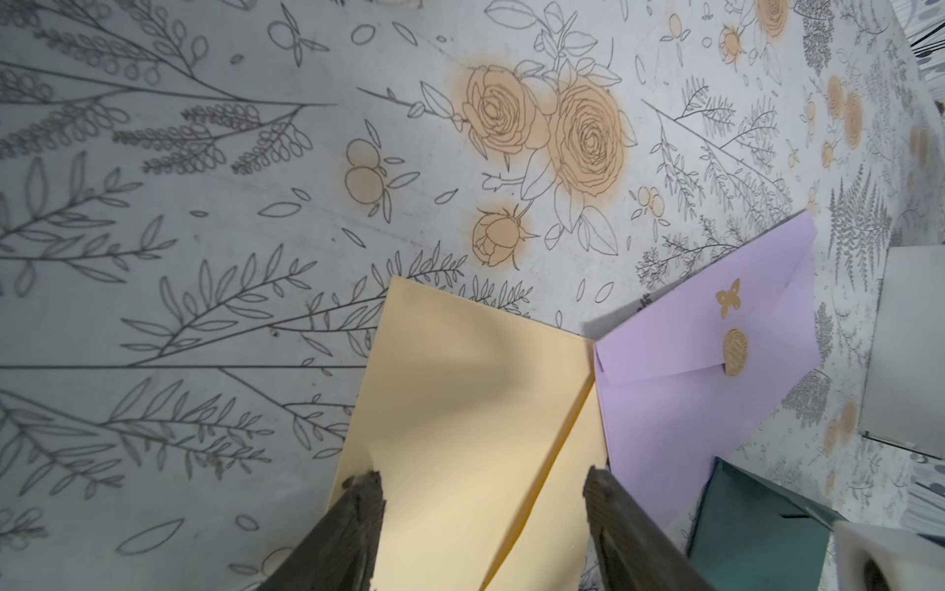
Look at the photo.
If a scanner read this picture from top to bottom, which of the long cream envelope at <477, 432> or the round gold seal would get scanned first?
the round gold seal
Should the camera pan right to bring the round gold seal to the centre of the shot?
yes
A vertical partition drawn in the image halfway between the long cream envelope at <477, 432> and the purple envelope at <680, 413> splits the picture in two. Which part holds the purple envelope at <680, 413>: right or left?
right
Compared with the round gold seal, does the long cream envelope at <477, 432> need the focus ring turned more toward infinity?
no
From the camera's view, is the claim 'the long cream envelope at <477, 432> is not left of the round gold seal' mistaken?
yes
If the purple envelope at <680, 413> were pushed to the right in the image, would it end up nearer the photo's centre?
no
